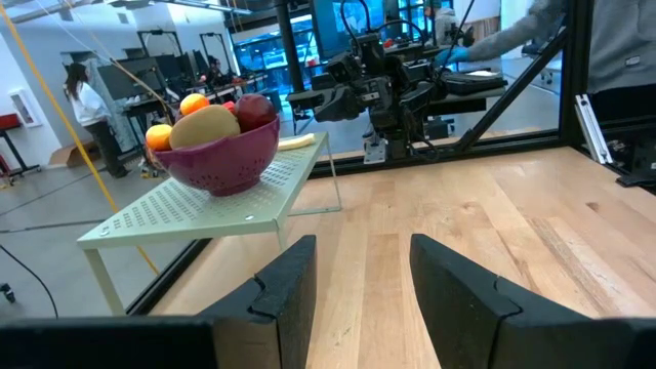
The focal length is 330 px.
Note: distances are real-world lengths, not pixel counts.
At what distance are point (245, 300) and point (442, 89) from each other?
1005 mm

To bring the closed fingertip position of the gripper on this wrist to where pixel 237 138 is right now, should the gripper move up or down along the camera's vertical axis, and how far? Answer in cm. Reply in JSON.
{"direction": "up", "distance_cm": 6.8}

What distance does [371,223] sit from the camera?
57.0 cm

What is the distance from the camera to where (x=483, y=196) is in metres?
0.579

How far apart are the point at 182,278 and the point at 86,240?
200 millimetres

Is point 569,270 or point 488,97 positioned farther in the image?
point 488,97

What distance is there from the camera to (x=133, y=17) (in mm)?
4507

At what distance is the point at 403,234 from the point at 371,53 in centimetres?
35.8

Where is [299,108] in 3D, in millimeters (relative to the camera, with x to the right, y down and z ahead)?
(-123, -319, 1330)

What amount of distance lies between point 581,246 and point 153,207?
0.537 meters

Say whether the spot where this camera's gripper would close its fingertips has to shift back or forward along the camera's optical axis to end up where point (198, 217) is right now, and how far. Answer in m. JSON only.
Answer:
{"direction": "forward", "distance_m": 0.236}

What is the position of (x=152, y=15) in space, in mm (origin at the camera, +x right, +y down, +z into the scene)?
(-2461, -2372, 4527)

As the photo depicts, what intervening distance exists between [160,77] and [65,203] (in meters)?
1.860

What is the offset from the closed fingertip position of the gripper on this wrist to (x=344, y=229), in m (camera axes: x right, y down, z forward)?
(0.015, 0.052, 0.464)

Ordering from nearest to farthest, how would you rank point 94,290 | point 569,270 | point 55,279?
point 569,270 → point 94,290 → point 55,279

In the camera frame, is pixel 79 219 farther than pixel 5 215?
No

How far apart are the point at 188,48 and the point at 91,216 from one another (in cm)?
262.5

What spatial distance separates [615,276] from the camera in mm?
360

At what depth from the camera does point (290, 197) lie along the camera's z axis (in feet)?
1.167

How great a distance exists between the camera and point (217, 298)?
0.463m

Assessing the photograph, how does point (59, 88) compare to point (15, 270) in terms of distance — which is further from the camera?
point (59, 88)

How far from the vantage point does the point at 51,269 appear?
245.3 centimetres

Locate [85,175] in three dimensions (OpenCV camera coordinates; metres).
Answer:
(-3.496, -0.172, 4.685)

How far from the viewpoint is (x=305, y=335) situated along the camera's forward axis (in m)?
0.088

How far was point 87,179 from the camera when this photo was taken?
15.269 ft

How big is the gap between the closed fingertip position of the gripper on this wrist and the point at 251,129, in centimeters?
28.7

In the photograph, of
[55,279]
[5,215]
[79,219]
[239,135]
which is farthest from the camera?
[5,215]
